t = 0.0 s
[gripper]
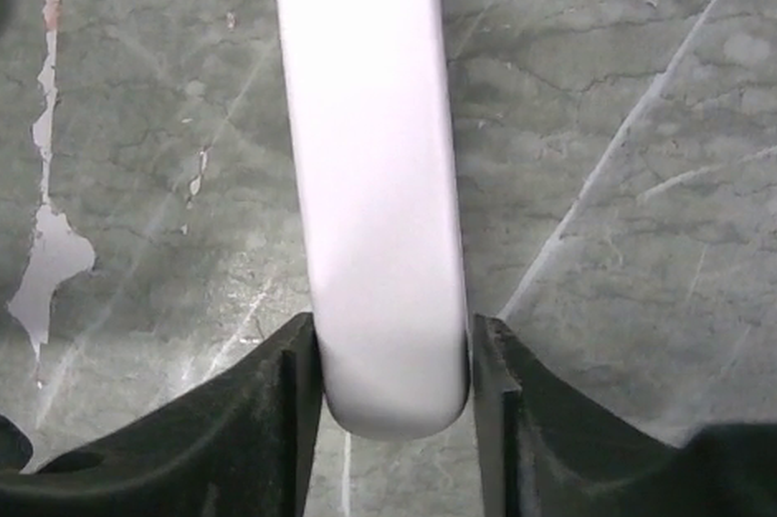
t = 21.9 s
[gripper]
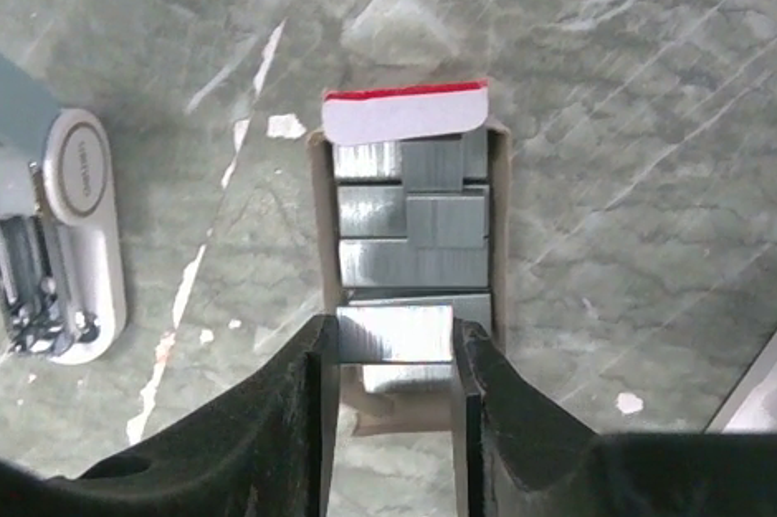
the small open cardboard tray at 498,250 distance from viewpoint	173 millimeters
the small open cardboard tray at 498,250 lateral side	Right
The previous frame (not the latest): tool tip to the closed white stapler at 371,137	45 millimeters
